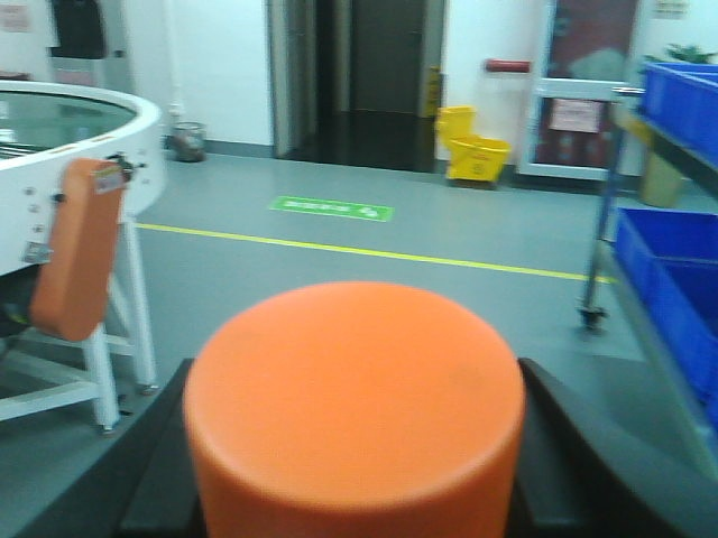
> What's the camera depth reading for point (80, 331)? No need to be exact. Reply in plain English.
In camera coordinates, point (80, 331) has a depth of 1.3 m.
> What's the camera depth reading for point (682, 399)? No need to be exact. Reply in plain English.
In camera coordinates, point (682, 399) has a depth of 1.2 m.
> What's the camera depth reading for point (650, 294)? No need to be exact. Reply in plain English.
In camera coordinates, point (650, 294) has a depth of 1.6 m.
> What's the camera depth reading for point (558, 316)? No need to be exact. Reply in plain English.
In camera coordinates, point (558, 316) has a depth of 2.3 m.
